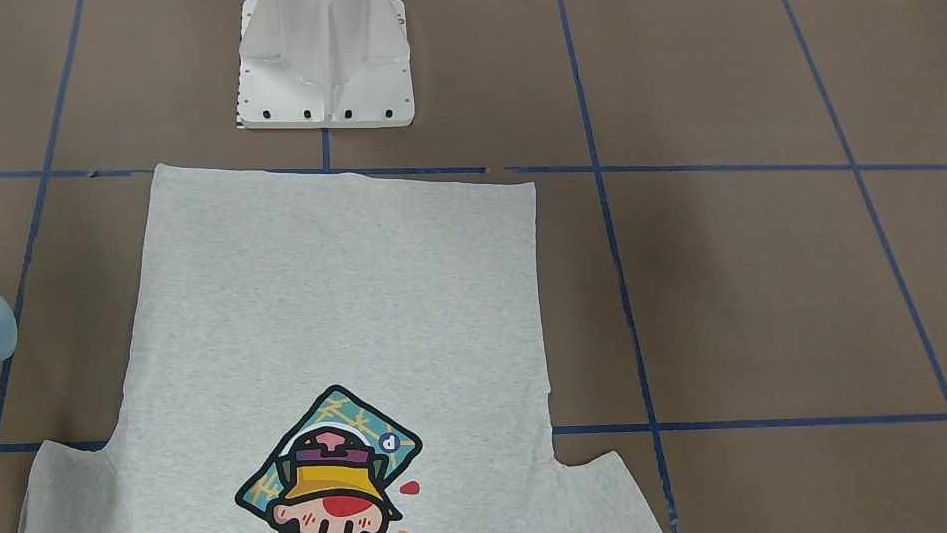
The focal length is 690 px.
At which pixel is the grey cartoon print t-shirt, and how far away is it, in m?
(330, 468), 0.815 m
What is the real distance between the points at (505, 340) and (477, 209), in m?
0.21
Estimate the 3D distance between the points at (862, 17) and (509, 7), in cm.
61.7
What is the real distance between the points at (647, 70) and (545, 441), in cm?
67.2
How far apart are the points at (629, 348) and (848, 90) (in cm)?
63.9
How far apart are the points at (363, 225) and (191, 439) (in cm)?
37.3
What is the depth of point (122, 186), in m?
0.97
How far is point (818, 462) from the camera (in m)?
0.85
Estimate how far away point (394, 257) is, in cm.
94.0
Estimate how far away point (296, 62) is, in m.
1.03
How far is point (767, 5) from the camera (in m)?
1.19
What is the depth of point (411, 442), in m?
0.82
